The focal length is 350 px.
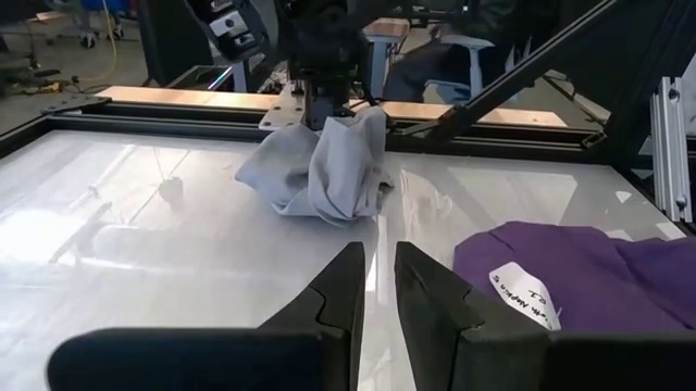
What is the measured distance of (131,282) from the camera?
26.1 centimetres

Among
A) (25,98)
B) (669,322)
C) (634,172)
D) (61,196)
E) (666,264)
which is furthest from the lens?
(25,98)

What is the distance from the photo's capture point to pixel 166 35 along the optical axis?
3001mm

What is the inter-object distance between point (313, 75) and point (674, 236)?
387mm

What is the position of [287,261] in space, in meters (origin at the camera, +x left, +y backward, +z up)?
(0.051, -0.285, -0.051)

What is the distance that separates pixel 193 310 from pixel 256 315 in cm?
4.5

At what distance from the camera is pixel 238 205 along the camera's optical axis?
34.3 cm

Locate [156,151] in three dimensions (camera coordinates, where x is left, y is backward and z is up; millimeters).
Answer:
(237, -427, 57)

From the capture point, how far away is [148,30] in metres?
2.953

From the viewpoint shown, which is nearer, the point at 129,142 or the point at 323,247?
the point at 323,247

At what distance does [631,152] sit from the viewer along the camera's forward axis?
41.5 cm

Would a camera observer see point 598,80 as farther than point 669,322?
Yes

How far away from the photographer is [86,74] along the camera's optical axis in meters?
3.273

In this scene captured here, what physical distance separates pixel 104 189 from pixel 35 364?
0.643 ft

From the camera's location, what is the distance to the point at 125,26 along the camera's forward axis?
13.746 feet

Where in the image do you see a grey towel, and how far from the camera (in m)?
(321, 168), 0.292 m

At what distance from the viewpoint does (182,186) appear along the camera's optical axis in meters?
0.367

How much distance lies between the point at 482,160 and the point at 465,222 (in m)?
0.135
